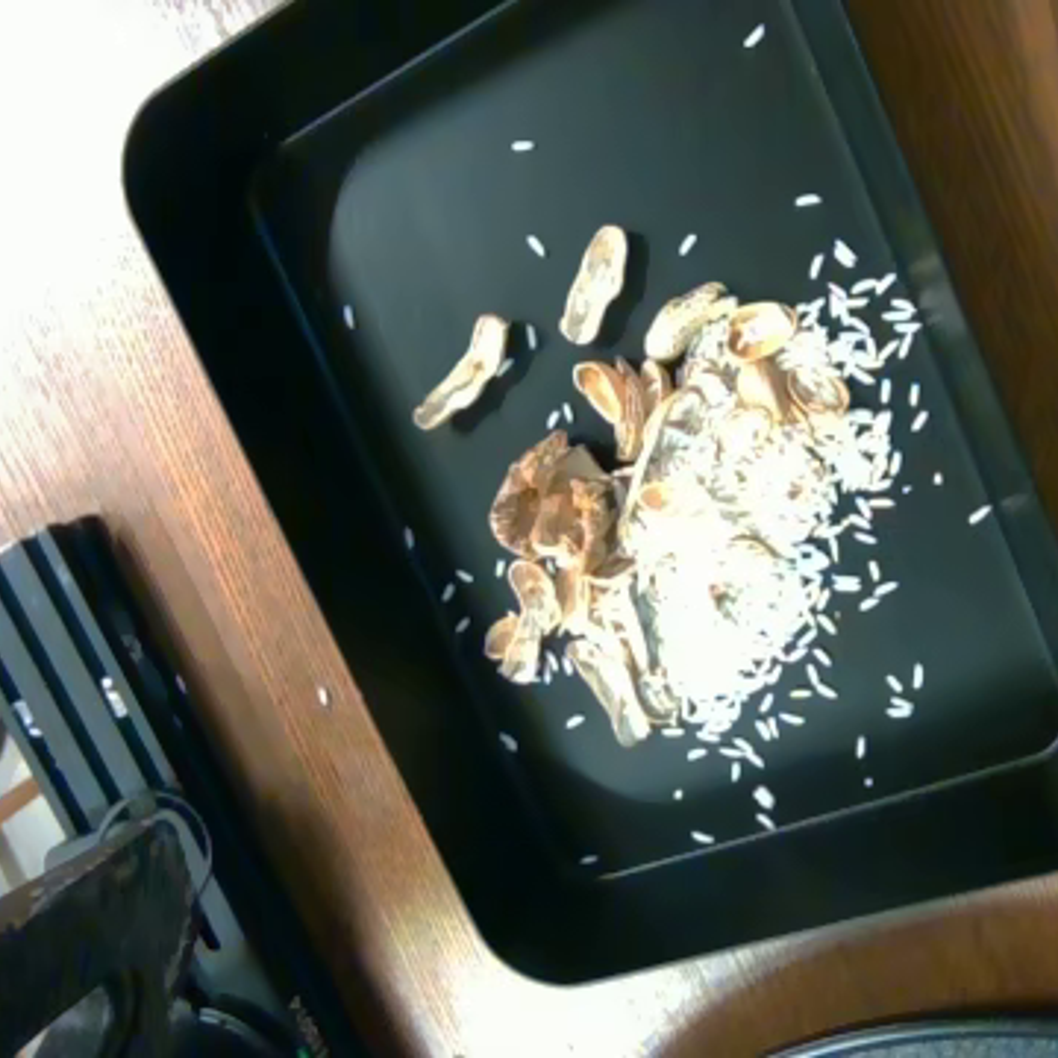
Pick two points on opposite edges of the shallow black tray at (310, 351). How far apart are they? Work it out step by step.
Physical size ~ 18.7 cm
Opposite edges: (308, 582), (962, 324)
Size in pixels = sqrt((962 - 308)**2 + (582 - 324)**2) = 703 px
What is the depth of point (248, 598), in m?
0.319
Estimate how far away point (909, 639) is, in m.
0.268
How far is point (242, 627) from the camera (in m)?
0.323
